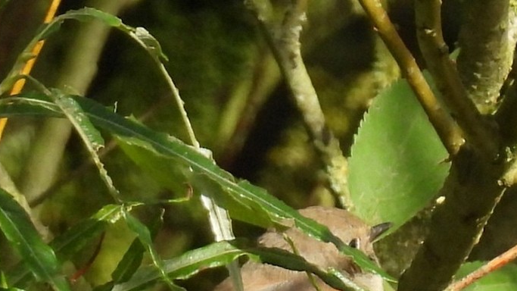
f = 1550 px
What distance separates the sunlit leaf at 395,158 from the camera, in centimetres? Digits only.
42.2
